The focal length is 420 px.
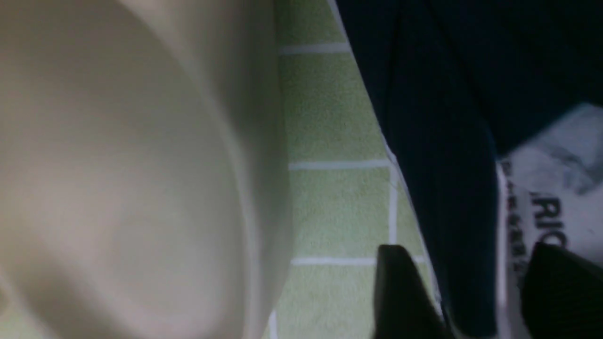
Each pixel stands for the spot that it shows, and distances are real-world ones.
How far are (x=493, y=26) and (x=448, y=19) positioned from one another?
1.3cm

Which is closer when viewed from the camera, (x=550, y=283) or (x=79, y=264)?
(x=550, y=283)

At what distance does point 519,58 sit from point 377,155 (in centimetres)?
5.1

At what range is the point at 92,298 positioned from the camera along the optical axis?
145 mm

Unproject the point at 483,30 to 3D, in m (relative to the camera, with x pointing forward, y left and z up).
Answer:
(0.120, -0.050, 0.041)

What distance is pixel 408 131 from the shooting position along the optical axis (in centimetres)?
12.8

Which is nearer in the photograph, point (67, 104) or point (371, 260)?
point (67, 104)

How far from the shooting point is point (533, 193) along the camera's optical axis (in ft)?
0.42

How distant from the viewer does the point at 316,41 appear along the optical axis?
133 millimetres

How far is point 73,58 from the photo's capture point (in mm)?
125

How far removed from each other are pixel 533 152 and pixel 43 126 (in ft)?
0.48

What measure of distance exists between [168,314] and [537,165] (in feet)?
0.43

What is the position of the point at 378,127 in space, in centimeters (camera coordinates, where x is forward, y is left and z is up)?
(14.3, -2.5, 1.6)

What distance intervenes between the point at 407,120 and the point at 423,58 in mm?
18

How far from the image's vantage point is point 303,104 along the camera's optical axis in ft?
0.46

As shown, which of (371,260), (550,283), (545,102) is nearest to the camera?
(550,283)

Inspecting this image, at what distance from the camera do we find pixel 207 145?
0.13 m

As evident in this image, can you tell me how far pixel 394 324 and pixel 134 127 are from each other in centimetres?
9.5

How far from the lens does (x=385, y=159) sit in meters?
0.15

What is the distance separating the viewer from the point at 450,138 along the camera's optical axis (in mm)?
124

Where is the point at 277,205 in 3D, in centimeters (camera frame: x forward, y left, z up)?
(13.2, 0.8, -1.0)

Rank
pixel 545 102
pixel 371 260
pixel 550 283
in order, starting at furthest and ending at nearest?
1. pixel 371 260
2. pixel 545 102
3. pixel 550 283
